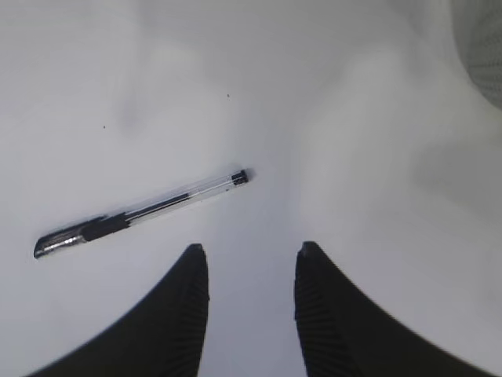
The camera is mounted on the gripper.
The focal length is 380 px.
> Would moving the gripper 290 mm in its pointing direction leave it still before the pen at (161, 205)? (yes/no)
no
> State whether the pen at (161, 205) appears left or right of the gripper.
left
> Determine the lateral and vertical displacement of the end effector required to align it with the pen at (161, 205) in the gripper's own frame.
left 54 mm, down 47 mm
